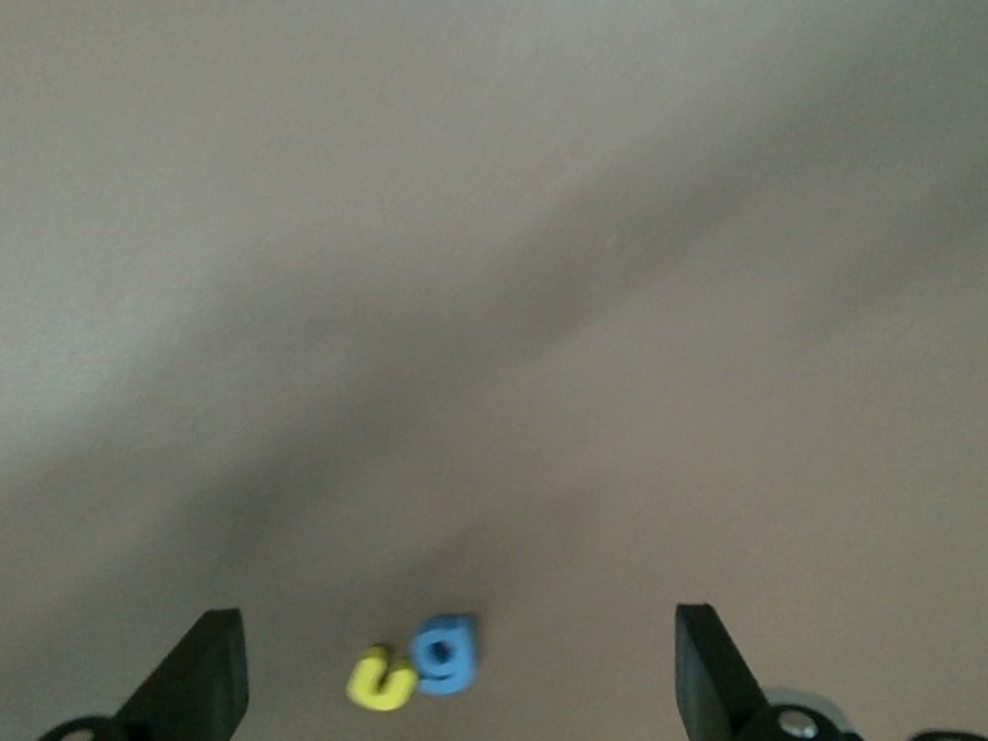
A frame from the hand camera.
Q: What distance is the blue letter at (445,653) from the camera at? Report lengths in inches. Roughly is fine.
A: Approximately 12 in.
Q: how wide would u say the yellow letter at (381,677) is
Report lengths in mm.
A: The yellow letter at (381,677): about 28 mm.
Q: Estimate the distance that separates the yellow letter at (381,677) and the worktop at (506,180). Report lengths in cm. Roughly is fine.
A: Around 21 cm, point to point.
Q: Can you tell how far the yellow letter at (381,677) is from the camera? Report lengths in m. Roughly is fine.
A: Close to 0.31 m.
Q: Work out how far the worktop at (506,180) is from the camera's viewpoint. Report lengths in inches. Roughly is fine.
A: Its depth is about 10 in.
